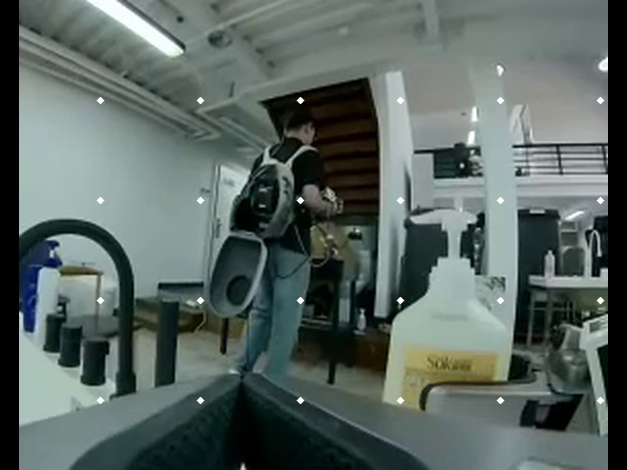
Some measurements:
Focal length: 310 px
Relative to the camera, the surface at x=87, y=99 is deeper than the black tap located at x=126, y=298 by 2.14 meters.
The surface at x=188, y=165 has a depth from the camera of 4.05 meters.
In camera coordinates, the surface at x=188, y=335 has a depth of 2.74 meters.
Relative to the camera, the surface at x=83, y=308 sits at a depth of 2.04 meters.
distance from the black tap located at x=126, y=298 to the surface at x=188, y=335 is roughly 2.63 meters
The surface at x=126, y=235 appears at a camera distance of 3.17 meters.
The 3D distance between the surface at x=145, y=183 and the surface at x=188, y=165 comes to 0.81 meters.
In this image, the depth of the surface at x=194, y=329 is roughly 2.88 meters.
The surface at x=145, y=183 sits 3.39 meters from the camera.
